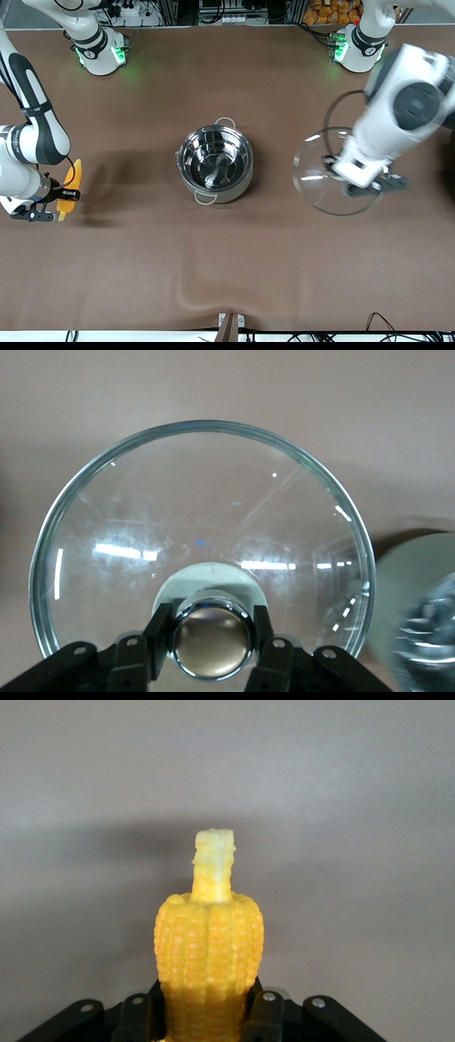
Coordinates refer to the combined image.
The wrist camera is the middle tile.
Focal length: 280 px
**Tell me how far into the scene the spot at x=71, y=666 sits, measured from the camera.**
98 mm

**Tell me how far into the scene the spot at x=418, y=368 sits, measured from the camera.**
389 mm

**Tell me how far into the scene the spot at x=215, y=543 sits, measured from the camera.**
233 mm

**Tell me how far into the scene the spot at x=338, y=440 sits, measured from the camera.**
421 mm

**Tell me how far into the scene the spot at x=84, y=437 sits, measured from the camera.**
451 mm

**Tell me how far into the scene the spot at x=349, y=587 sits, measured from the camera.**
229 mm

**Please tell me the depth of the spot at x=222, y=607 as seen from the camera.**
143 mm

